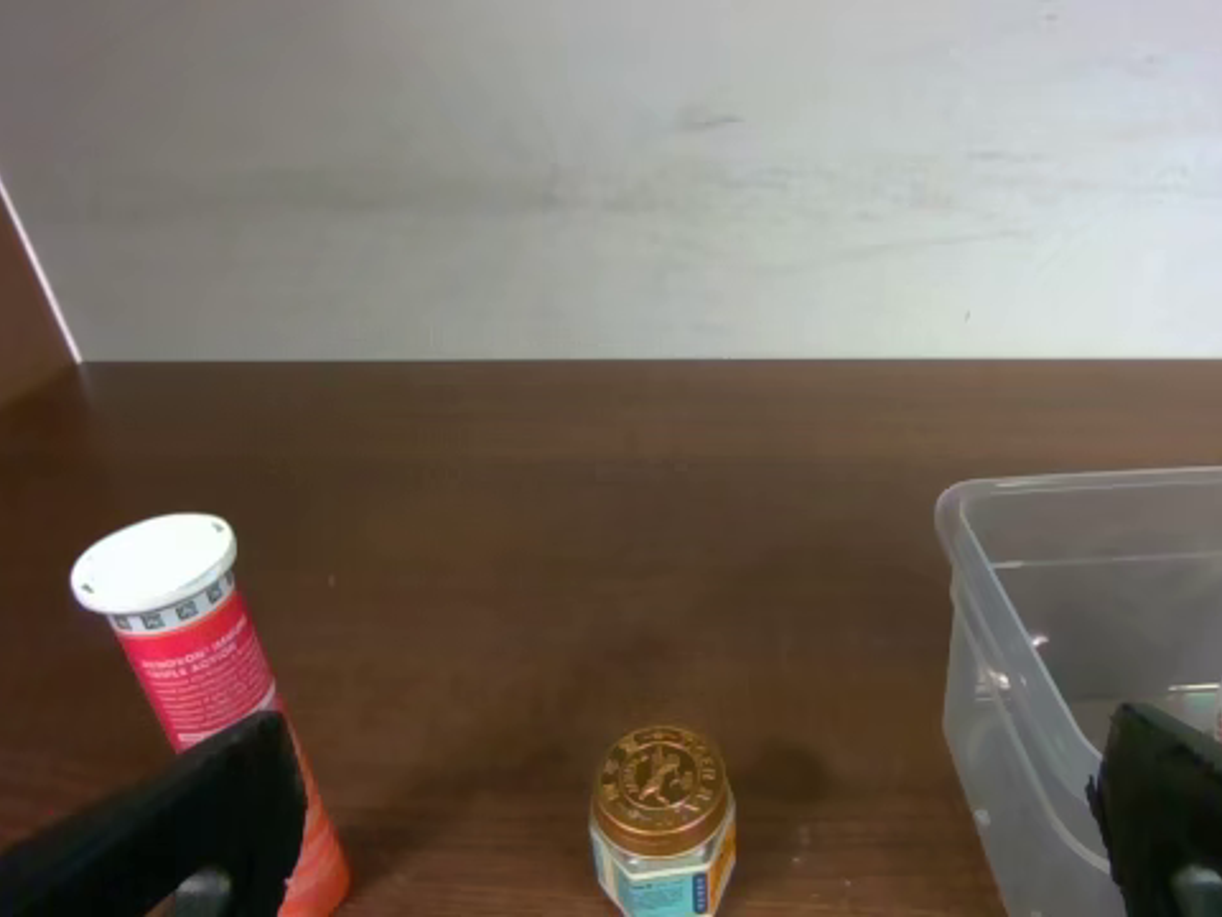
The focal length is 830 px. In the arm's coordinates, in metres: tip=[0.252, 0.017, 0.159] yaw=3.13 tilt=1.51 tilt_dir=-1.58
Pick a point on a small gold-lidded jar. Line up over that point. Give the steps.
Small gold-lidded jar: at (663, 798)
Where the gripper would land: below the image
Error right in the image ≈ -0.016 m
Error up in the image ≈ 0.093 m
Image right, in the arm's axes = (cos(yaw), sin(yaw)) = (cos(3.13), sin(3.13)) = (-1.000, 0.012)
Image up, in the arm's axes = (-sin(yaw), cos(yaw)) = (-0.012, -1.000)
Move = error right * image right + error up * image up = -0.016 * (-1.000, 0.012) + 0.093 * (-0.012, -1.000) = (0.015, -0.093) m
Target = tip + move = (0.252, 0.017) + (0.015, -0.093) = (0.267, -0.076) m
Distance to move = sqrt(0.015^2 + (-0.093)^2) = 0.094 m
Lined up to begin with (within 0.02 m)? 0.094 >= 0.02, so no
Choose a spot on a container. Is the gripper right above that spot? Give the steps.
Container: at (1149, 582)
Where the gripper would land: below the image
Error right in the image ≈ 0.165 m
Error up in the image ≈ 0.187 m
Image right, in the arm's axes = (cos(yaw), sin(yaw)) = (cos(3.13), sin(3.13)) = (-1.000, 0.012)
Image up, in the arm's axes = (-sin(yaw), cos(yaw)) = (-0.012, -1.000)
Move = error right * image right + error up * image up = 0.165 * (-1.000, 0.012) + 0.187 * (-0.012, -1.000) = (-0.167, -0.185) m
Target = tip + move = (0.252, 0.017) + (-0.167, -0.185) = (0.085, -0.168) m
Distance to move = sqrt((-0.167)^2 + (-0.185)^2) = 0.249 m
Lined up (within 0.02 m)? 0.249 >= 0.02, so no
